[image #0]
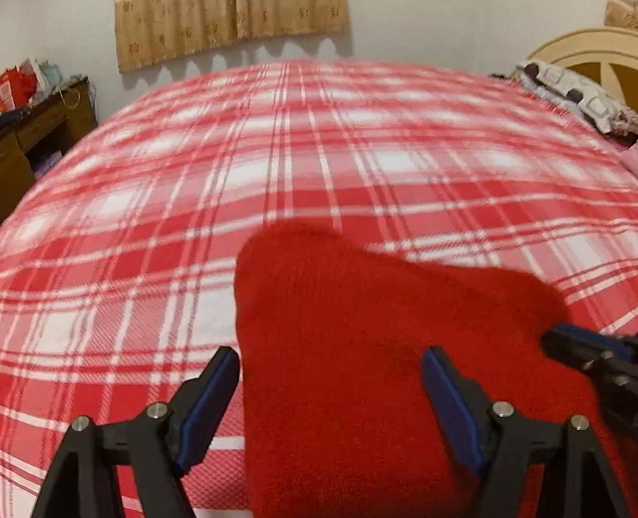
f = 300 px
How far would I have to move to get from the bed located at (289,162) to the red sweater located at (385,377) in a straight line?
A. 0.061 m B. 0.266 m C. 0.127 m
B. 0.266 m
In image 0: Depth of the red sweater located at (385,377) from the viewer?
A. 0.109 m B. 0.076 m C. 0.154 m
A. 0.109 m
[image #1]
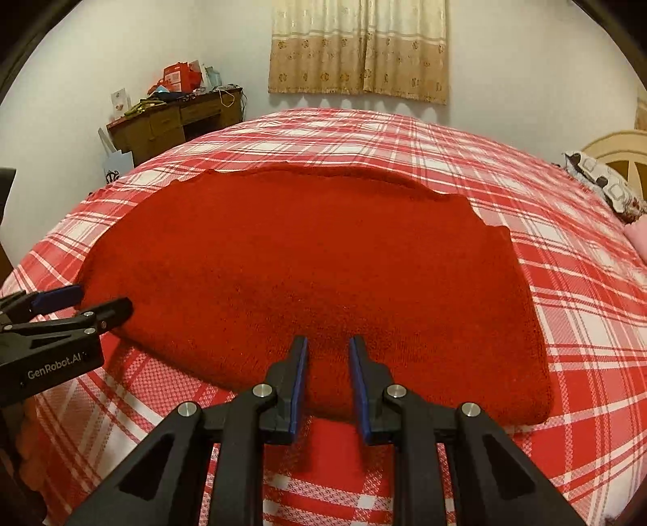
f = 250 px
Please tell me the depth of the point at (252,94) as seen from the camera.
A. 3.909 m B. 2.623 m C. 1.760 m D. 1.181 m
C. 1.760 m
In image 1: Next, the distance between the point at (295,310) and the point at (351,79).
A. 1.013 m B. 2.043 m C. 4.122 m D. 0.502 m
B. 2.043 m
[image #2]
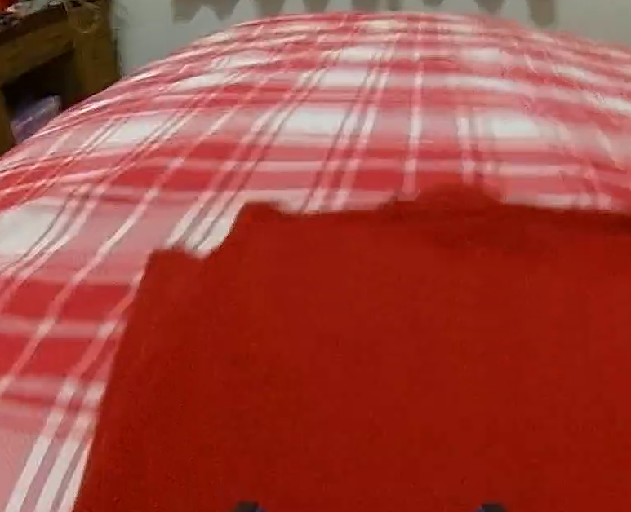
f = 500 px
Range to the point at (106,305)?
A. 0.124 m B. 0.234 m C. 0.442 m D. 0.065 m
B. 0.234 m
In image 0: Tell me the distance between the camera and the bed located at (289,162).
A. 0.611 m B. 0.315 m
B. 0.315 m
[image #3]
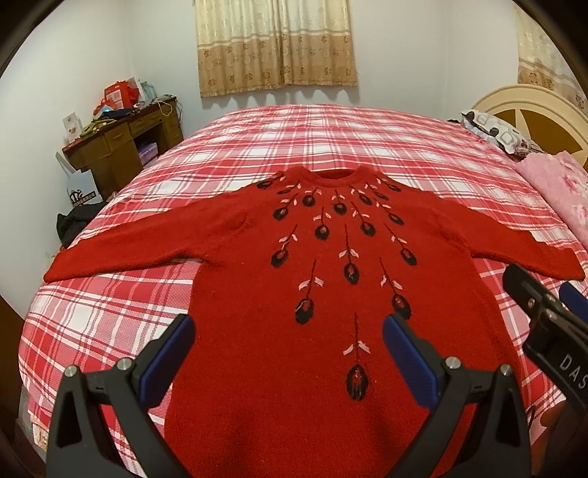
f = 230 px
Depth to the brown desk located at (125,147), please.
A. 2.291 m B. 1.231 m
B. 1.231 m
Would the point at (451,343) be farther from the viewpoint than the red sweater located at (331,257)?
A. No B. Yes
A. No
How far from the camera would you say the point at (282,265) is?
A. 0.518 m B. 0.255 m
B. 0.255 m
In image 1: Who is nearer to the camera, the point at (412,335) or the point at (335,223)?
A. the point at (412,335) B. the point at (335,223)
A. the point at (412,335)
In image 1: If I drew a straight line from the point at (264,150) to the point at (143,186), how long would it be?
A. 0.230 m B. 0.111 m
A. 0.230 m
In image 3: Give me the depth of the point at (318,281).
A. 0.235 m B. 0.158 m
A. 0.235 m
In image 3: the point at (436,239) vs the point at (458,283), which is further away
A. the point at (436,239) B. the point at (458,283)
A. the point at (436,239)
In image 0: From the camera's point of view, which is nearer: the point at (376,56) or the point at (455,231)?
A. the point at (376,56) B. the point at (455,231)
B. the point at (455,231)
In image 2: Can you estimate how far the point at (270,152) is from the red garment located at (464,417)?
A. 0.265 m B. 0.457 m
A. 0.265 m
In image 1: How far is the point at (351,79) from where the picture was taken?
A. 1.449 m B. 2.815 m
A. 1.449 m
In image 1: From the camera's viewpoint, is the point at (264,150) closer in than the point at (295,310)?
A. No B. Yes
A. No
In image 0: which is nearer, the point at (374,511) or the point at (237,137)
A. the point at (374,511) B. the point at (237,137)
A. the point at (374,511)
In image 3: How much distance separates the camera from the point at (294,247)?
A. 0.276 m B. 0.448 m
A. 0.276 m
